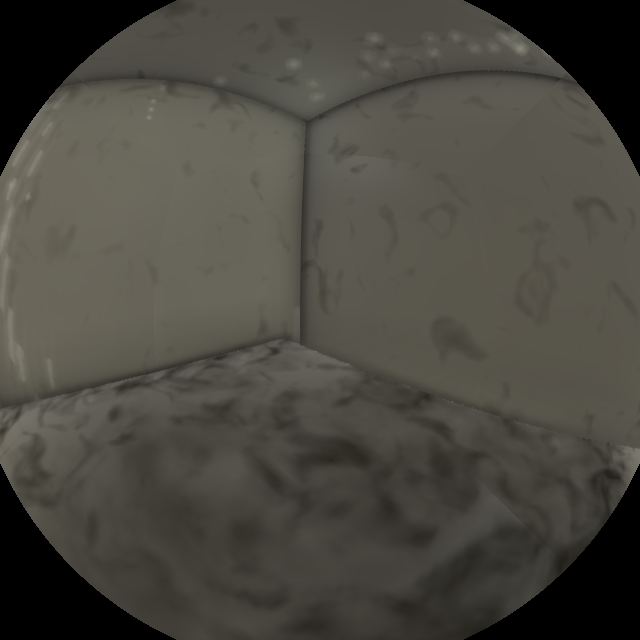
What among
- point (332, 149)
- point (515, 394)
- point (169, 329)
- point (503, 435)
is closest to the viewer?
point (503, 435)

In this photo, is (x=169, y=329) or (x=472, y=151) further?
(x=169, y=329)

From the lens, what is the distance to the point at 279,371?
130 millimetres

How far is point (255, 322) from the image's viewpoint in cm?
16.8

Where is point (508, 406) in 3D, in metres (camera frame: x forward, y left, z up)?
(0.085, -0.116, -0.053)

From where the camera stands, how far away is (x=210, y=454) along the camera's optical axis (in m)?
0.061

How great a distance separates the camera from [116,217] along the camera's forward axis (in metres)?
0.074

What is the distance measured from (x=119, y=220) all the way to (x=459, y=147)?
0.694 ft

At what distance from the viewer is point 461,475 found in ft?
0.160

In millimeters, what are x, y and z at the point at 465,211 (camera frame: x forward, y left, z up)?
(90, -83, 62)

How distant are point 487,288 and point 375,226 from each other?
0.084m

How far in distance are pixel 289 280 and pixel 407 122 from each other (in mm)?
165

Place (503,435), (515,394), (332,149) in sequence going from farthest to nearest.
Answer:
(332,149)
(515,394)
(503,435)

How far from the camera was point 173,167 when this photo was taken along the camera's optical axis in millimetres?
90

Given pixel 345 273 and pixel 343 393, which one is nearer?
pixel 343 393

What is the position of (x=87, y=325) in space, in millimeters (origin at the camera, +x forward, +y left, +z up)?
(72, 142, -3)

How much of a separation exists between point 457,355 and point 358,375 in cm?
6.4

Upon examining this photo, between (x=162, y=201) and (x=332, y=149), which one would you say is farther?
(x=332, y=149)

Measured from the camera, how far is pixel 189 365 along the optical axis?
12.7 centimetres

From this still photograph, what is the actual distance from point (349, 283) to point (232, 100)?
191 millimetres

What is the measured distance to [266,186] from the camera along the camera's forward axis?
146 mm

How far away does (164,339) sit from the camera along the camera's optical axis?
115 millimetres

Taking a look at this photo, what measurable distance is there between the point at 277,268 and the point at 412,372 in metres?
0.134
